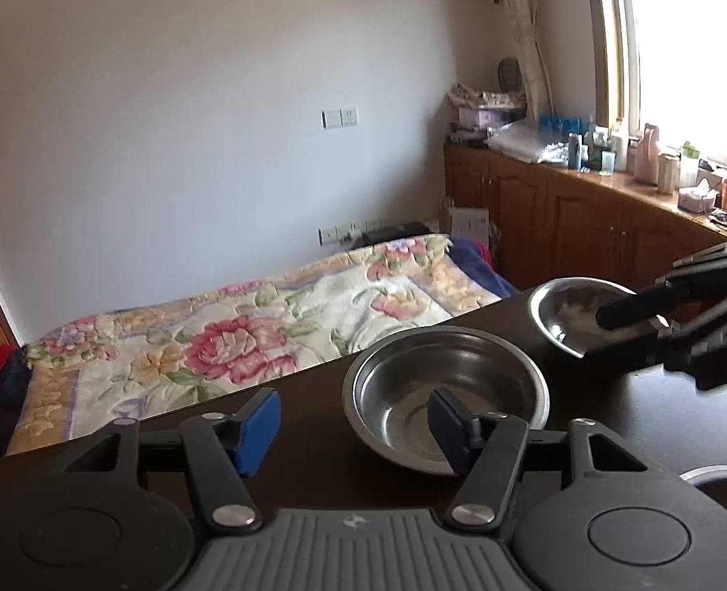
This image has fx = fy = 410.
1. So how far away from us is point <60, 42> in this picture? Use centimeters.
Roughly 108 cm
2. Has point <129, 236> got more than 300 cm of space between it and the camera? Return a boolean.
False
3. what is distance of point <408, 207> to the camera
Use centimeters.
Roughly 205 cm
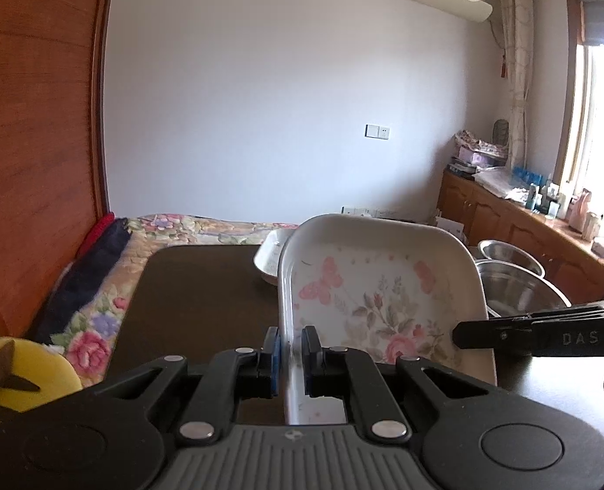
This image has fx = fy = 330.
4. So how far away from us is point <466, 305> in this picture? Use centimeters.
Roughly 18 cm
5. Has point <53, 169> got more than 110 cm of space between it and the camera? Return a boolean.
False
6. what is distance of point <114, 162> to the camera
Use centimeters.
Roughly 181 cm
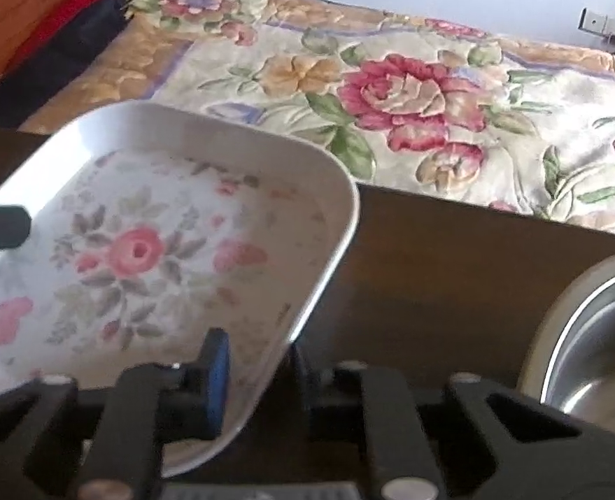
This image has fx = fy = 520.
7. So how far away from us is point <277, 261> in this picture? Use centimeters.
Roughly 17 cm
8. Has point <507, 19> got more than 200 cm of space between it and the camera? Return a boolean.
False
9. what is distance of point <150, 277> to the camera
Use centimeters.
Roughly 17 cm
